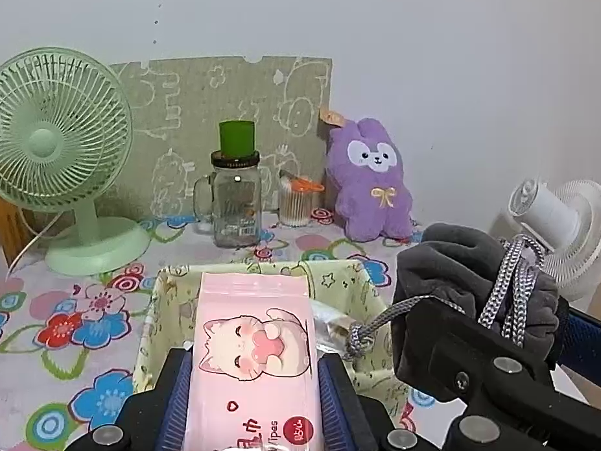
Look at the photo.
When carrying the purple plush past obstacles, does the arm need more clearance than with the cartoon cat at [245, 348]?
yes
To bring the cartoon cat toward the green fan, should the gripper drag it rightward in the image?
no
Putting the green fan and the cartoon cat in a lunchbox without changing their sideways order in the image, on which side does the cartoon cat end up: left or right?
right
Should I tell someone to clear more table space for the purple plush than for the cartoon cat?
yes
